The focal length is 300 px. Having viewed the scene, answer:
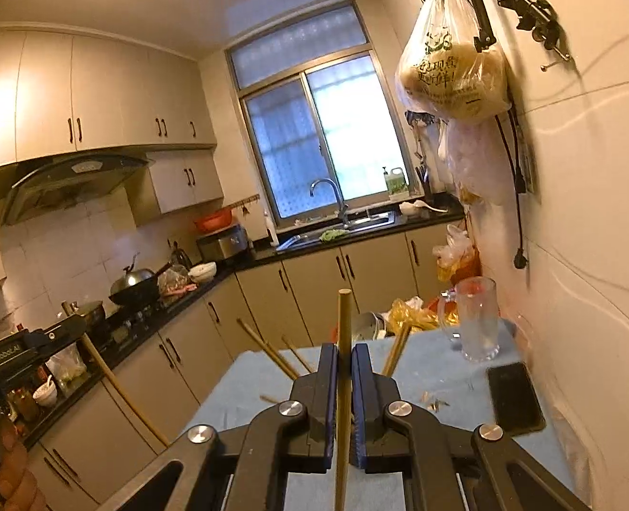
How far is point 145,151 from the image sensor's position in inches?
61.33

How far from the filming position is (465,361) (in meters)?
0.492

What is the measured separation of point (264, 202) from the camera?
89.62 inches

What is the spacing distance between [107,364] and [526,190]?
57.55 inches

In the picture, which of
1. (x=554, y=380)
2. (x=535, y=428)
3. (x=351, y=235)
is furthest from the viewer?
(x=351, y=235)

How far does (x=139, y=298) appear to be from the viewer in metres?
1.355

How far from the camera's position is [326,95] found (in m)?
2.022

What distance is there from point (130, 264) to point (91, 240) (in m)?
0.340

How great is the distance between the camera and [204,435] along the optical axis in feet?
0.207

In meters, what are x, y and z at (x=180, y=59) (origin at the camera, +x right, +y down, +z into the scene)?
(-1.115, -1.589, 1.803)

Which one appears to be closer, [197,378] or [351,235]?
[197,378]

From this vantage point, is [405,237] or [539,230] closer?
[539,230]

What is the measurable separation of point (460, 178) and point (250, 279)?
4.772 feet

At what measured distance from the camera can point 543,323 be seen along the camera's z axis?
0.539 metres

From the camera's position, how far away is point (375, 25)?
1650 mm

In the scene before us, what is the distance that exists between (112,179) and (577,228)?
1.856 meters

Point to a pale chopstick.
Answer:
[343, 391]

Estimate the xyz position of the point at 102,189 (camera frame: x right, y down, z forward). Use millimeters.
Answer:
(-1245, -405, 1364)

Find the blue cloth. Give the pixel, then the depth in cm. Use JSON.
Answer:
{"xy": [432, 381], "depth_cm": 47.8}
